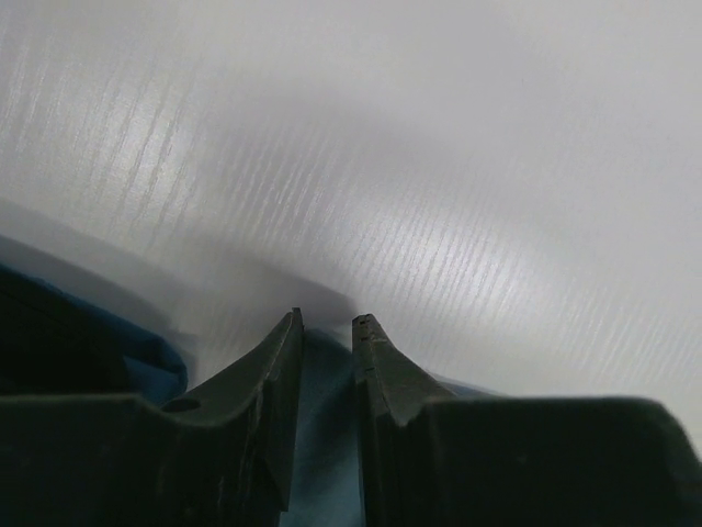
**Question:** what is the distance from camera to point (534, 347) minus the distance to point (271, 277)
Write numbers in words.
**Answer:** three centimetres

**Question:** Are the camera and point (600, 64) separated by more than 20 centimetres? (Y/N)
**Answer:** N

**Question:** Distance, point (600, 64) to point (234, 221)? Write numbers in words.
**Answer:** fourteen centimetres

**Question:** Please report the distance between the lens and point (419, 148). Write numbers in words.
**Answer:** fifteen centimetres

**Question:** Need the closer of point (672, 83) and point (234, 221) to the camera.
**Answer:** point (234, 221)

**Question:** Could you estimate how far point (573, 42) is from the camera? Write numbers in words.
**Answer:** fifteen centimetres

**Question:** Distance from point (419, 148) to point (271, 277)? Write numbers in words.
**Answer:** seven centimetres

